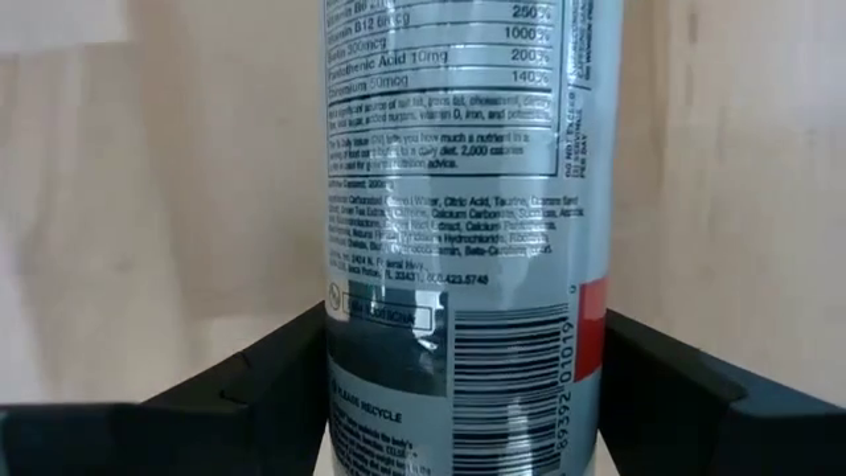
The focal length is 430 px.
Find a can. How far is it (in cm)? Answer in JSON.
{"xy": [471, 81], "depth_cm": 6.3}
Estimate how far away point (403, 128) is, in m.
0.065
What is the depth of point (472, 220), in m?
0.064
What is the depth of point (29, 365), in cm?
12.3
